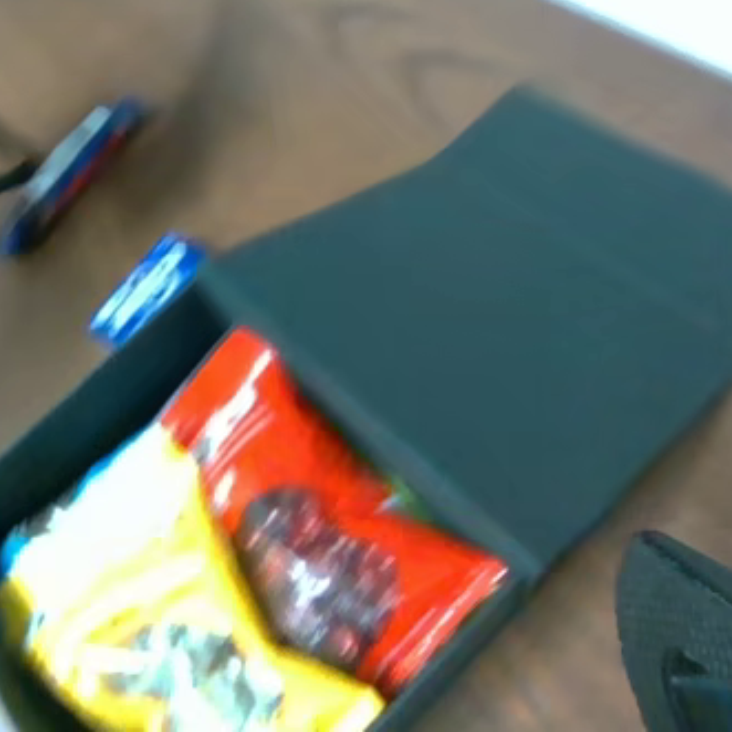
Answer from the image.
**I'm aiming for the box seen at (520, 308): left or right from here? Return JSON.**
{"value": "right"}

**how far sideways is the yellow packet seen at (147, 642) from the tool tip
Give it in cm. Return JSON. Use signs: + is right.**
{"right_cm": -4.7}

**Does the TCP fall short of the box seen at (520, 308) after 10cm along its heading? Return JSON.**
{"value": true}

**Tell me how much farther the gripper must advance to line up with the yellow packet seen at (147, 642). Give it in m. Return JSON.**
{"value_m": 0.139}

